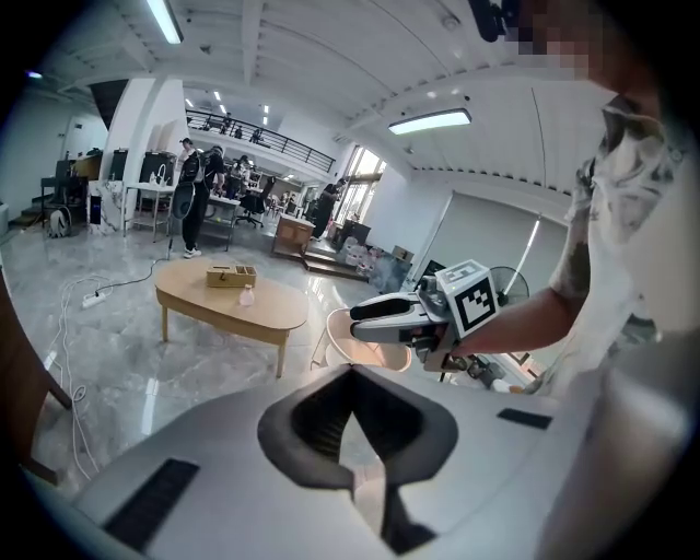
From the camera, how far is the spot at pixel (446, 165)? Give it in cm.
approx. 277.2 centimetres
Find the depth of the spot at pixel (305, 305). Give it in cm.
approx. 114.6 centimetres
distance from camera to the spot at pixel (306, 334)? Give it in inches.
approx. 63.0 inches
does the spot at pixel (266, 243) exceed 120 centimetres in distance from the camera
yep
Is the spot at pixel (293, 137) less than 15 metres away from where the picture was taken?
yep
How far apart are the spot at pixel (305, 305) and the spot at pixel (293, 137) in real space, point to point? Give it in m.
approx. 8.865 metres
